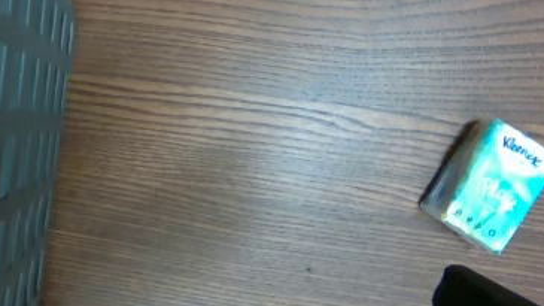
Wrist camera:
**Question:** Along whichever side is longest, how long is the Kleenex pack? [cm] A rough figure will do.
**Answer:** 8cm

